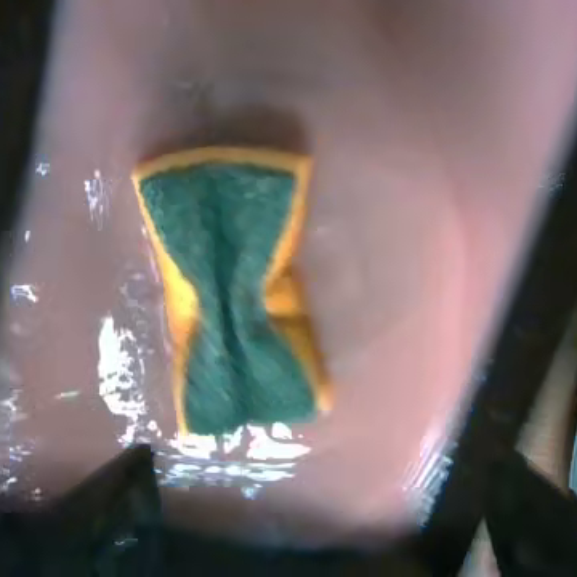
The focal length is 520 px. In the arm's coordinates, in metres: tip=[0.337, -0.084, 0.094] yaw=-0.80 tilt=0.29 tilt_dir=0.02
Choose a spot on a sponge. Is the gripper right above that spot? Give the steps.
Sponge: at (231, 289)
Spot straight below the gripper: (274, 340)
Error right in the picture ≈ -0.012 m
Error up in the picture ≈ 0.018 m
Picture right, in the arm's axes = (cos(yaw), sin(yaw)) = (cos(-0.80), sin(-0.80)) = (0.697, -0.717)
Picture up, in the arm's axes = (-sin(yaw), cos(yaw)) = (0.717, 0.697)
Move = error right × picture right + error up × picture up = -0.012 × (0.697, -0.717) + 0.018 × (0.717, 0.697) = (0.005, 0.021) m
Target = tip + move = (0.337, -0.084) + (0.005, 0.021) = (0.342, -0.063) m
Distance to move = √(0.005² + 0.021²) = 0.022 m
Lined up (within 0.02 m)? 0.022 ≥ 0.02, so no
